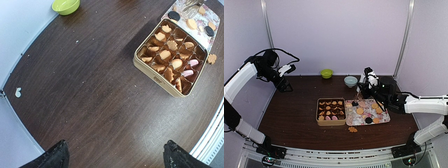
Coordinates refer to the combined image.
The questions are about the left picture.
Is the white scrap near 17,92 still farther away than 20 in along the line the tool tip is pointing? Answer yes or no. No.
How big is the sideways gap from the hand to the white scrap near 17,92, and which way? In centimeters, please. Left by 37.2 cm.
